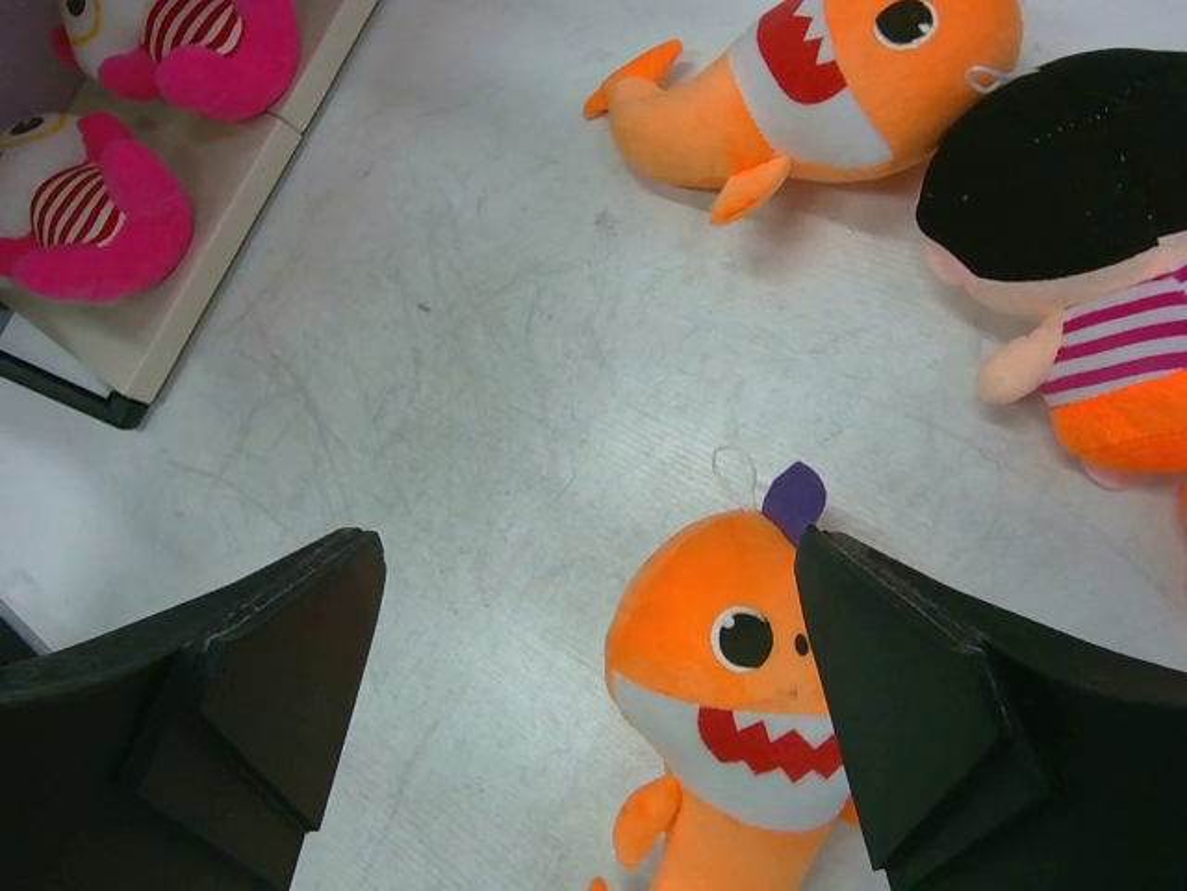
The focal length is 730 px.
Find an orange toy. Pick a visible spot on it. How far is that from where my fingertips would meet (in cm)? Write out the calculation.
Where the fingertips would meet: pixel (575, 535), depth ≈ 14.9 cm
Orange toy: pixel (839, 91), depth ≈ 31.5 cm
Ahead = object depth - fingertip depth = 31.5 - 14.9 = 16.6 cm
Right of the fingertips ≈ 11.2 cm
Down from the fingertips ≈ -17.1 cm
Total distance = √(ahead² + right² + down²) = √(16.6² + 11.2² + (-17.1)²) = 26.3 cm
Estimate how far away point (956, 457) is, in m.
0.347
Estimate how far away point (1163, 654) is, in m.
0.304
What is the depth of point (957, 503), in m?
0.343
